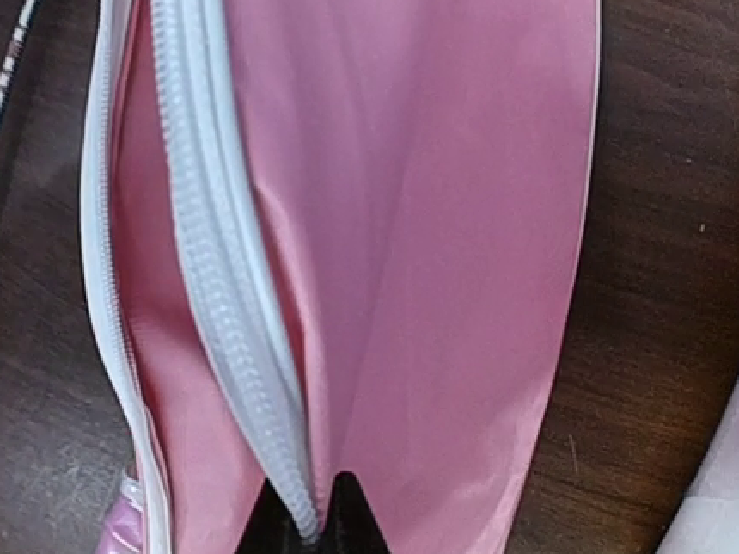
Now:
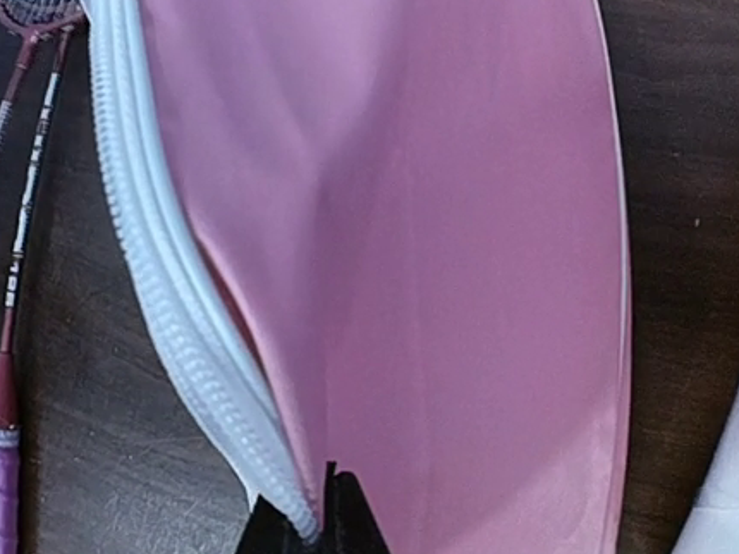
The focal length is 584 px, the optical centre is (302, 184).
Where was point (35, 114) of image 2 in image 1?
[7, 33]
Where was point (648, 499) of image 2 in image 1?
[639, 487]
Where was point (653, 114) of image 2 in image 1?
[671, 119]
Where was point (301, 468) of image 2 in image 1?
moved
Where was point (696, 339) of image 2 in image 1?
[693, 338]
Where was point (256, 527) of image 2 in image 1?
on the gripper
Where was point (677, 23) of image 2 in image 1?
[699, 36]
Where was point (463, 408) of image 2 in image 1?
[505, 393]
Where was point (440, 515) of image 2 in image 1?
[475, 501]
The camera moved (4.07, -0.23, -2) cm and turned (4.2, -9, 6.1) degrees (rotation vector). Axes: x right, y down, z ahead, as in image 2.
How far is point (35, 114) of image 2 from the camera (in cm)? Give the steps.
In image 1: (7, 33)
Lens distortion: too large to triangulate
Depth by eye ≈ 33.5 cm
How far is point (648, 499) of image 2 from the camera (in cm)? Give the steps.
In image 1: (639, 487)
Lens distortion: too large to triangulate
Depth by eye ≈ 16.6 cm
